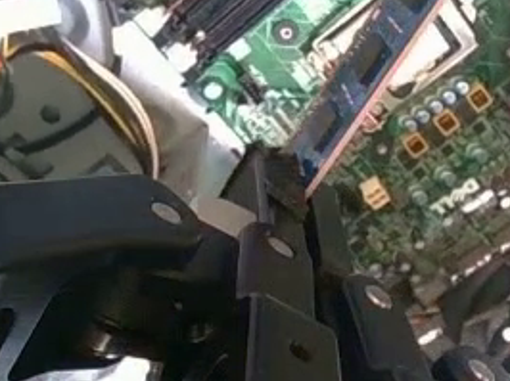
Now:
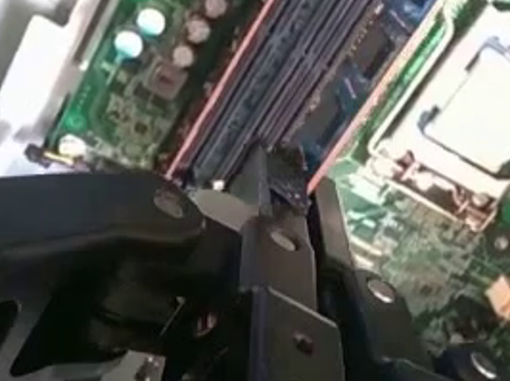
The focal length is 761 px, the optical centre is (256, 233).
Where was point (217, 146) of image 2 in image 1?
[209, 5]
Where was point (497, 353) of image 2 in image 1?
[353, 239]
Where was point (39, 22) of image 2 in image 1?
out of view
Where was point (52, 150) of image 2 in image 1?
out of view
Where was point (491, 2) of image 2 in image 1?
out of view
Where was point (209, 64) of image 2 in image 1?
out of view
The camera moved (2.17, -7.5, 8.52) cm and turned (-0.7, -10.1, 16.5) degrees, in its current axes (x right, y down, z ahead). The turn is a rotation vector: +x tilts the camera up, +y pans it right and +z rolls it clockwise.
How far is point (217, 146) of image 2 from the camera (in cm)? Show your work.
Match in image 1: (209, 5)
Lens distortion: small
Corrected for the turn = (209, 5) rotated by (0.7, 10.1, -16.5) degrees = (277, -1)
Shift in y = -1 - 146 = -147 px
Pixels from centre = -1 - 233 = -234 px
Depth = (focal length · move down - pixels from centre · move ahead) / shift = (761 · (-7.5) - (-234) · 8.52) / (-147) = (-5707.5 - (-1993.68)) / (-147) = -3713.82 / (-147) = 25.3 cm
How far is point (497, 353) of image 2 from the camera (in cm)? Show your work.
Match in image 1: (353, 239)
Lens distortion: small
Corrected for the turn = (353, 239) rotated by (0.7, 10.1, -16.5) degrees = (488, 181)
Shift in y = 181 - 353 = -172 px
Pixels from centre = 181 - 233 = -52 px
Depth = (focal length · move down - pixels from centre · move ahead) / shift = (761 · (-7.5) - (-52) · 8.52) / (-172) = (-5707.5 - (-443.04)) / (-172) = -5264.46 / (-172) = 30.6 cm
